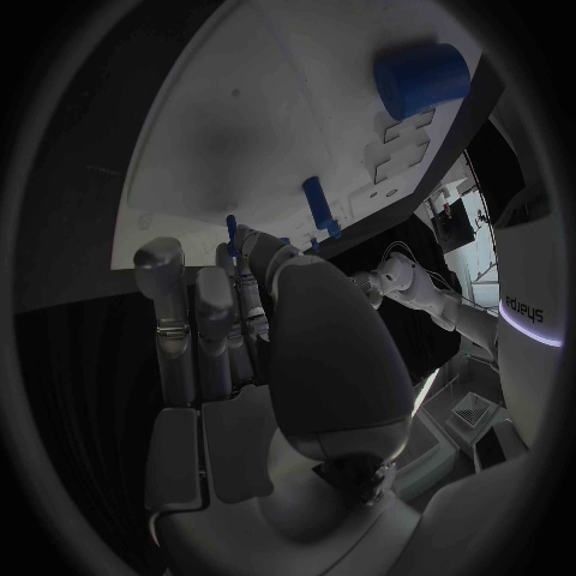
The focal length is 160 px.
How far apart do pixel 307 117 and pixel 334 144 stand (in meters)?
0.05

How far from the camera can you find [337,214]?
253 mm

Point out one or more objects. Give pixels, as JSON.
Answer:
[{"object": "small blue pin", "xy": [231, 227]}]

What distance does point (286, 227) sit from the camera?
0.23 m

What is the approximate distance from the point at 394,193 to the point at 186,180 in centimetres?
31.8

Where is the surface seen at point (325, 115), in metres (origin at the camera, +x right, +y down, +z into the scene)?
(0.028, -0.093, 0.084)

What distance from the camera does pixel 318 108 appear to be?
7.7 cm

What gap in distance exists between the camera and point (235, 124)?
62 millimetres

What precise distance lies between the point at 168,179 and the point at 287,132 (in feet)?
0.23

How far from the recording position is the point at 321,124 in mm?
89

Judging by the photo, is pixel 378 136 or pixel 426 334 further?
pixel 426 334

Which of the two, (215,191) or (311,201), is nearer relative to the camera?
(215,191)

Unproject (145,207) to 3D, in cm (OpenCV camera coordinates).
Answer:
(-8.4, -3.9, 7.2)

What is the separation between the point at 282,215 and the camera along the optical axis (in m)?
0.17

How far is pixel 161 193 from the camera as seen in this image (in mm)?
72

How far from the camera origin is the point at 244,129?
6.6 centimetres

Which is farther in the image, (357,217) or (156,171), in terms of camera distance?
(357,217)

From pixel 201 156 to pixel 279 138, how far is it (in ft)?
0.15
